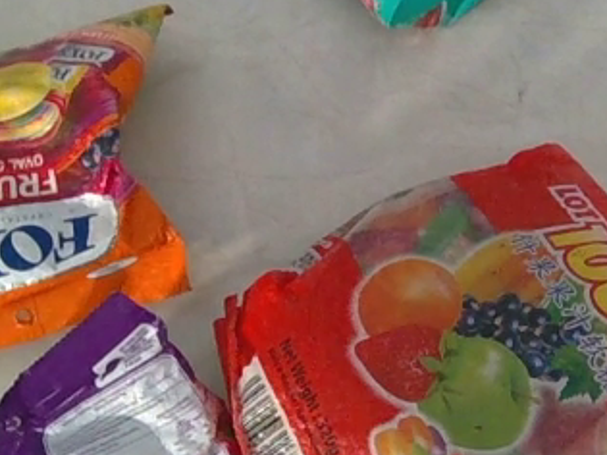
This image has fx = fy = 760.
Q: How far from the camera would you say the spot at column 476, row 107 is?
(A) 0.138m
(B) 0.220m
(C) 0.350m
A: (C)
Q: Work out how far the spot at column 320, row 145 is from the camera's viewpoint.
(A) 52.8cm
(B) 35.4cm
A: (B)
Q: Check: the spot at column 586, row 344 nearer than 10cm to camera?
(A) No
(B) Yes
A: (A)
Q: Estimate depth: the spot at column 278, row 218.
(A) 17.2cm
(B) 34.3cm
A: (B)
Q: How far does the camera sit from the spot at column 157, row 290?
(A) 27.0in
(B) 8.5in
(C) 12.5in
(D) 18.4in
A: (C)
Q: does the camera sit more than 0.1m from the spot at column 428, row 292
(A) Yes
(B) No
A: (A)
